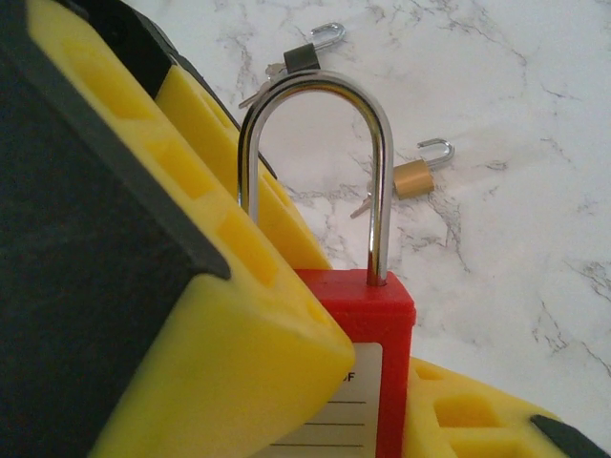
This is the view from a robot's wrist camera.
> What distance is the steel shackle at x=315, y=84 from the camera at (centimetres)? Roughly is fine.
approximately 7 centimetres
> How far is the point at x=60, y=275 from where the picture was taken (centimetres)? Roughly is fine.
approximately 3 centimetres
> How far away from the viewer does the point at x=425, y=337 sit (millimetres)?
approximately 224 millimetres
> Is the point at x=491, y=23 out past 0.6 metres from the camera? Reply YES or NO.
NO
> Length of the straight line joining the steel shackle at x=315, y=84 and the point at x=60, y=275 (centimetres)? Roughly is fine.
approximately 5 centimetres
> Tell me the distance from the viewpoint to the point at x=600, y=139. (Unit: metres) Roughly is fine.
approximately 0.24 metres
